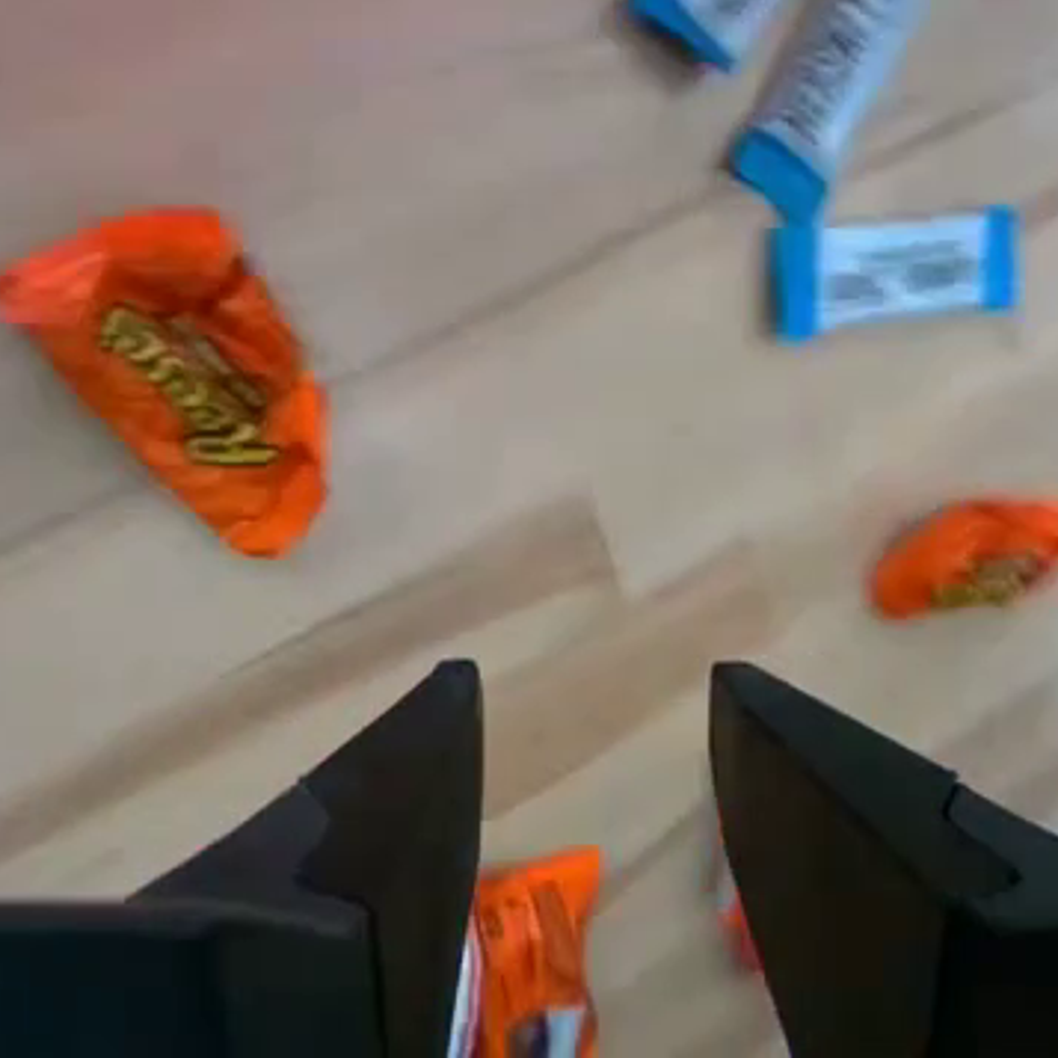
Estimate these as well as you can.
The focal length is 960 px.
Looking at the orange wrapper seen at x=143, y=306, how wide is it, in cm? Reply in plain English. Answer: The orange wrapper seen at x=143, y=306 measures 4.5 cm across.
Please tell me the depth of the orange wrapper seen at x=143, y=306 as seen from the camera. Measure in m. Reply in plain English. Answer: The distance between the lens and the orange wrapper seen at x=143, y=306 is 0.202 m.
